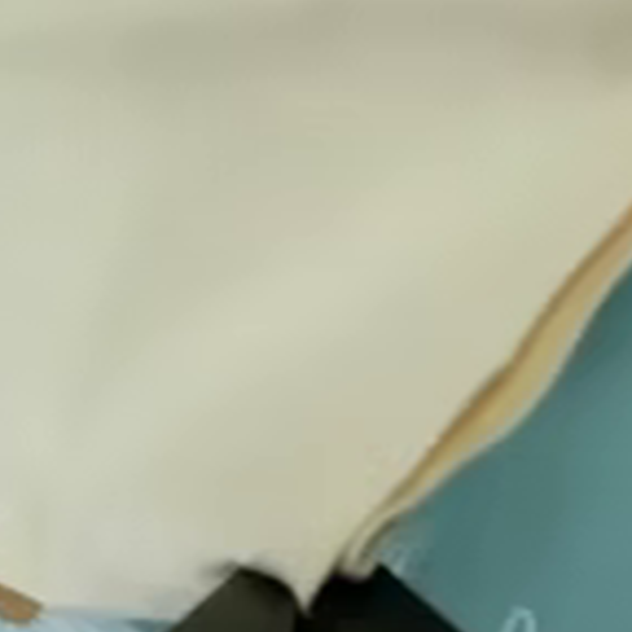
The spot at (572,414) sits 20.7 centimeters from the camera.
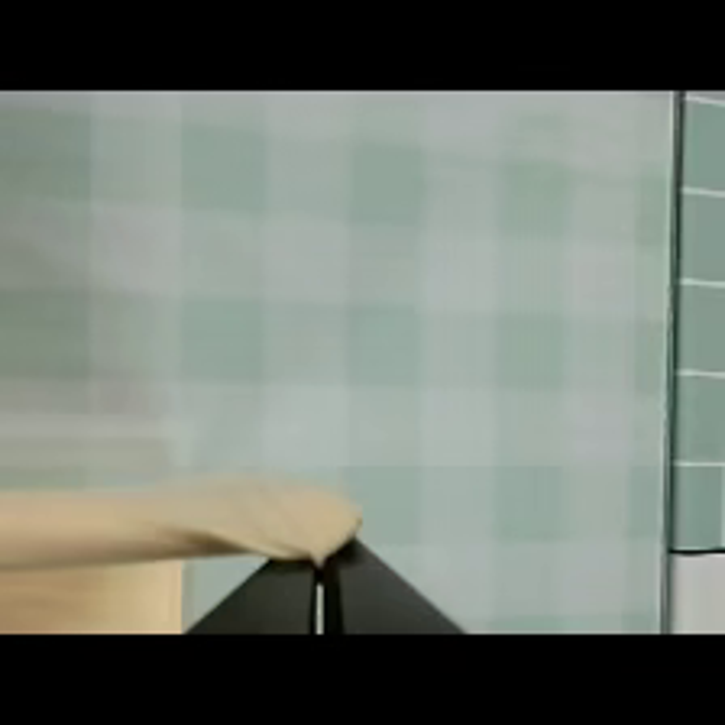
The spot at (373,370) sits 37.6 centimeters from the camera.
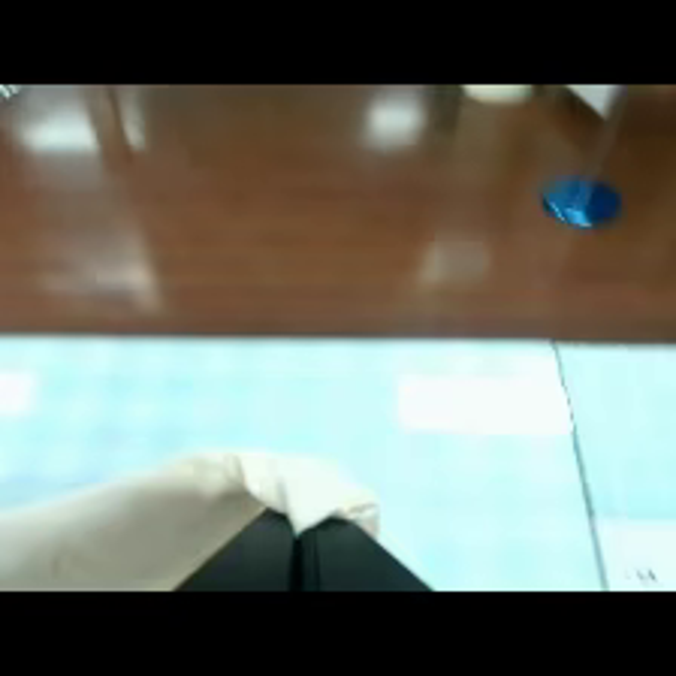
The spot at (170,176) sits 112.1 centimeters from the camera.
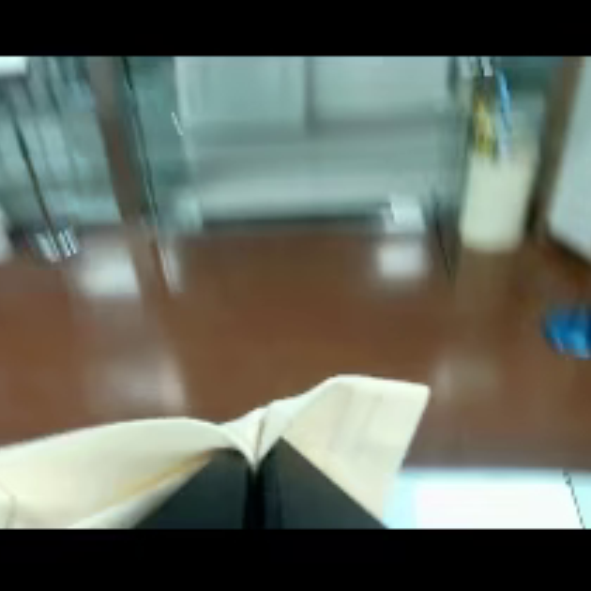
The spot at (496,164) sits 117.4 centimeters from the camera.
